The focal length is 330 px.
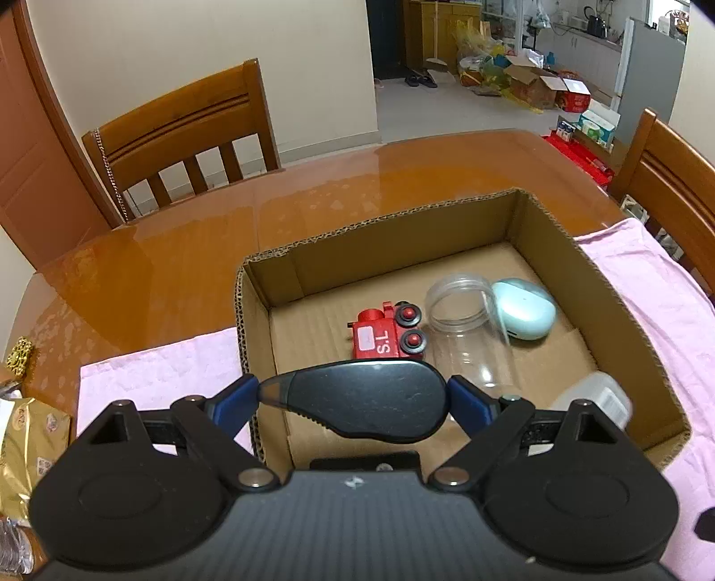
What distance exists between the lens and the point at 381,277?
29.0 centimetres

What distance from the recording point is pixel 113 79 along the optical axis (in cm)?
111.2

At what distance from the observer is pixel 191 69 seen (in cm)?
127.7

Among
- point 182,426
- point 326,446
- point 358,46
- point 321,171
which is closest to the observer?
point 182,426

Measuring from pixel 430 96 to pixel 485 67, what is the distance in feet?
2.693

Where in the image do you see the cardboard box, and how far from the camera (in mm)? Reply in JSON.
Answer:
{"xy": [402, 233], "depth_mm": 261}

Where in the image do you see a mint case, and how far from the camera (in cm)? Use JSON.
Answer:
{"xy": [525, 315], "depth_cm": 22.6}

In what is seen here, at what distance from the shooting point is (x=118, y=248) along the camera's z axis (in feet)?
1.270

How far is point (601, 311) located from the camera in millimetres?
199

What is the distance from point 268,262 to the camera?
0.240 m

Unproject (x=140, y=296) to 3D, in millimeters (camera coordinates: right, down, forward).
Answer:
(-245, -5, 325)

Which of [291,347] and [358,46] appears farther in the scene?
[358,46]

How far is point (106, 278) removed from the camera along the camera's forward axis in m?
0.353

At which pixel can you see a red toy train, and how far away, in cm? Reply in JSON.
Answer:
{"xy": [387, 333], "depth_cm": 22.1}

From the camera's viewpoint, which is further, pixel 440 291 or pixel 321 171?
pixel 321 171

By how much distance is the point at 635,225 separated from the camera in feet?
1.033

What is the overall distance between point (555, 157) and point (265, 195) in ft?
1.465

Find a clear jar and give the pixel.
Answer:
[469,331]

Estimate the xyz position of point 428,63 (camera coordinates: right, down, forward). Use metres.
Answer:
(0.777, -2.474, 2.772)

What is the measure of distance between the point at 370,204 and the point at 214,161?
5.688 feet

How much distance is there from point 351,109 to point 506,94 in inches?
69.35
